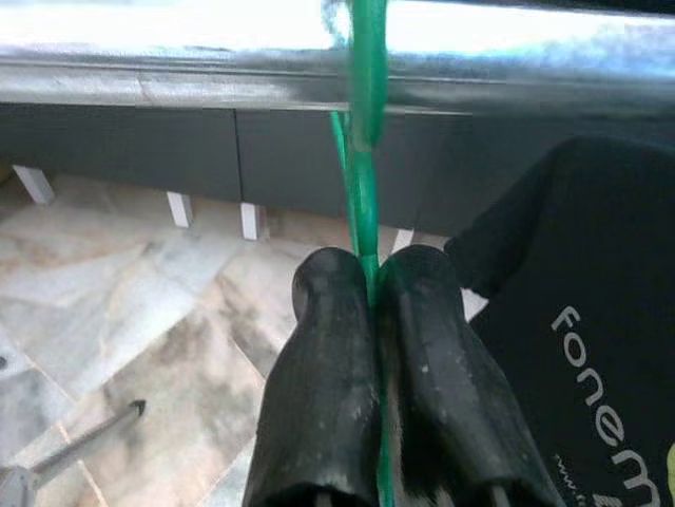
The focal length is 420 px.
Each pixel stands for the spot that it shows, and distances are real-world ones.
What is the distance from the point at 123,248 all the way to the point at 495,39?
1.121 metres

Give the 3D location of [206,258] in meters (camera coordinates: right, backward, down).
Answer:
(-0.338, -1.064, 0.006)

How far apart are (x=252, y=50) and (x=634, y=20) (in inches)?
3.51

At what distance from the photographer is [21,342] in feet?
2.874

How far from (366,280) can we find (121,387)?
2.958ft

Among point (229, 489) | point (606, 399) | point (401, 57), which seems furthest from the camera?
point (229, 489)

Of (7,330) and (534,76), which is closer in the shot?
(534,76)

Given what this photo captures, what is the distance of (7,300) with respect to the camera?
93.3 centimetres

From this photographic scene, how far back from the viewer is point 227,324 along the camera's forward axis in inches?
37.51

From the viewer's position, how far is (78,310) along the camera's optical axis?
0.934 m

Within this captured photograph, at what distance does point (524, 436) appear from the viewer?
62 mm

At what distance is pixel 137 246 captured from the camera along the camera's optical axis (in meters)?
1.065

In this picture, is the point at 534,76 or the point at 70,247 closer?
the point at 534,76

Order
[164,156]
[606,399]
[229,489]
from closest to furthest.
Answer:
[606,399], [229,489], [164,156]

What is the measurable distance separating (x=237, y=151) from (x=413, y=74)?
760mm

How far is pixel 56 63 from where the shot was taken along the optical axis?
0.313ft

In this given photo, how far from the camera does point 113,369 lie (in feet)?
2.823

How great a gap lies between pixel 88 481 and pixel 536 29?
916 mm

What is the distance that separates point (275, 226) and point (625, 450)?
95.5 centimetres

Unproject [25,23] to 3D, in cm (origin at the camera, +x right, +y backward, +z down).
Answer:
(-7.0, -9.3, -5.1)

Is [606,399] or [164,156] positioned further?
[164,156]

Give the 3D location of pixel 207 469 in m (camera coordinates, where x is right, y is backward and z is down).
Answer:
(-0.242, -0.761, 0.384)

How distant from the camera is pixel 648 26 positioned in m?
0.100
